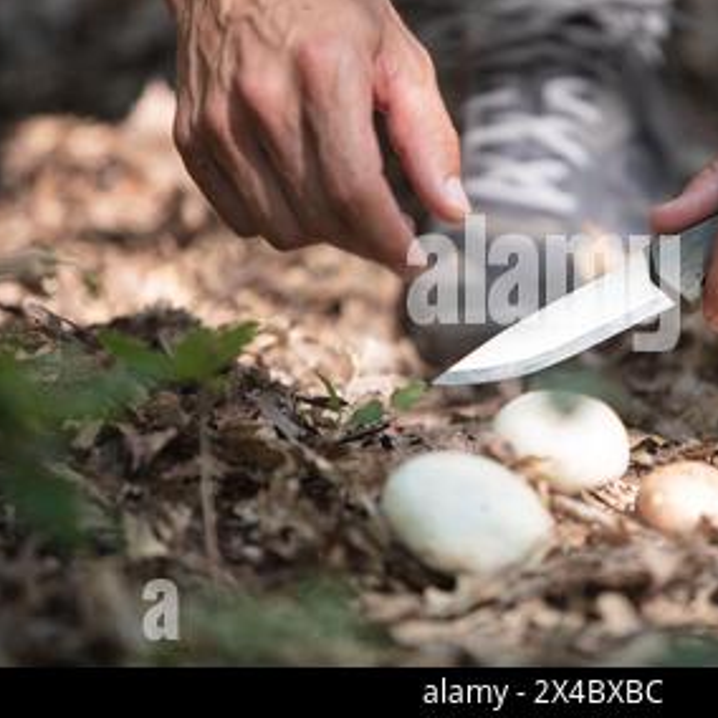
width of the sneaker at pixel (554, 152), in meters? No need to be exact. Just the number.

0.10

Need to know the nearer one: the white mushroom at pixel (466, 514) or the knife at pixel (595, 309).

white mushroom

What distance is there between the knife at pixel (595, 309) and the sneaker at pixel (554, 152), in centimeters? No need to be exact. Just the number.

32

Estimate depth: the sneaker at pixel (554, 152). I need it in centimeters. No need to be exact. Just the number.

107

